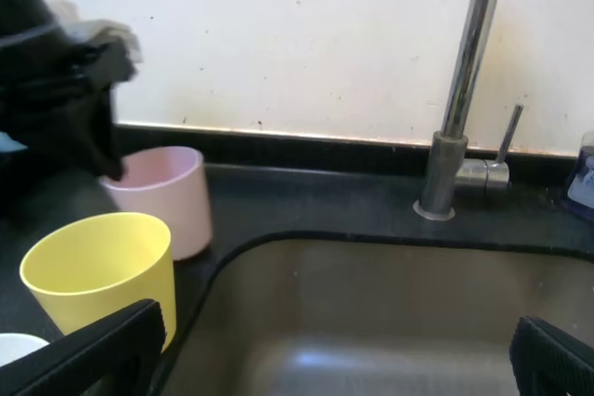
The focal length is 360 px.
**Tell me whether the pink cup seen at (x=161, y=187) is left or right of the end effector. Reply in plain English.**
Left!

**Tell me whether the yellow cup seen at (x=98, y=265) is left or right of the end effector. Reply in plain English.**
Left!

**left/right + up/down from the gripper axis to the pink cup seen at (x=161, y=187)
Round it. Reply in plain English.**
It's 14 cm left and 4 cm down.

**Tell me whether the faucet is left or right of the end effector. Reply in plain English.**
Right!

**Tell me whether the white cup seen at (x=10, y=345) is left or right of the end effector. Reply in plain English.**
Left!

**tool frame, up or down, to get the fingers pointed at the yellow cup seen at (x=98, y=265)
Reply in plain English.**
You'd move down.

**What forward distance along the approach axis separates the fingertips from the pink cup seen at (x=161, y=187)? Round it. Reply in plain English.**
I'd say 17 cm.

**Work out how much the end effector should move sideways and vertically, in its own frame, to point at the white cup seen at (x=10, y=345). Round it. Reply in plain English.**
Go 22 cm left and 12 cm down.

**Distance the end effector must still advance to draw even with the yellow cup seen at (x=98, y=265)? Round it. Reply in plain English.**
12 cm.

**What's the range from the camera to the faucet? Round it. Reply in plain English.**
I'd estimate 39 cm.

